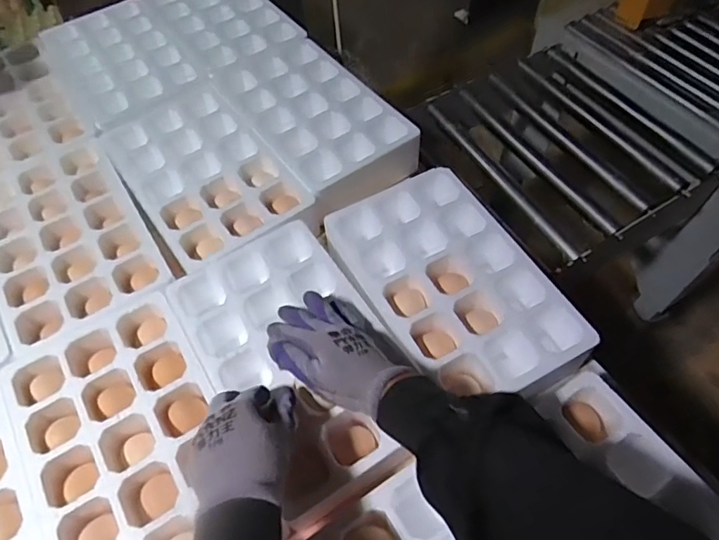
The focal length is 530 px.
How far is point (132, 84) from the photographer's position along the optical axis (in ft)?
2.798

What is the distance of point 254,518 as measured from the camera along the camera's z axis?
353mm

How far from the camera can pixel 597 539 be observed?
313 mm

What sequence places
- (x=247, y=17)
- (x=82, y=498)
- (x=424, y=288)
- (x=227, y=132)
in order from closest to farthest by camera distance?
(x=82, y=498)
(x=424, y=288)
(x=227, y=132)
(x=247, y=17)

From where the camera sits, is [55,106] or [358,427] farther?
[55,106]

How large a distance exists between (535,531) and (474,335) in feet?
0.849

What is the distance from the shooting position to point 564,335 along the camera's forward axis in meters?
0.593

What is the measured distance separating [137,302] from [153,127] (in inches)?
12.30

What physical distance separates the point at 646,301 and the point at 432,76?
1.286 metres

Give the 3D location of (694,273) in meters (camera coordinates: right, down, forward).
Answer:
(0.709, 0.008, 1.119)

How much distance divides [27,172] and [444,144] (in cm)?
65.6

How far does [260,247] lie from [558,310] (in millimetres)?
355

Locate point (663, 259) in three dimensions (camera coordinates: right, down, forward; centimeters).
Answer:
(66.2, -2.2, 115.3)

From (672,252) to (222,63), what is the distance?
97.6cm

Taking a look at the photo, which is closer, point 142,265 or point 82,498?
point 82,498

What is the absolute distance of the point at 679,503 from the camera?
46.8cm

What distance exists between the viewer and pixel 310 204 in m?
0.683

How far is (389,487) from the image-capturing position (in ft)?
1.579

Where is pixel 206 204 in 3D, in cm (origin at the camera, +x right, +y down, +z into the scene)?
(-20.4, -8.8, 70.6)

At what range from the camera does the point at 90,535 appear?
19.40 inches

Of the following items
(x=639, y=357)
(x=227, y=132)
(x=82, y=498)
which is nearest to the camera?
(x=82, y=498)

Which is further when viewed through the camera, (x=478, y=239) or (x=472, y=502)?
(x=478, y=239)

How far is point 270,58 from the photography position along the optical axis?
888 millimetres
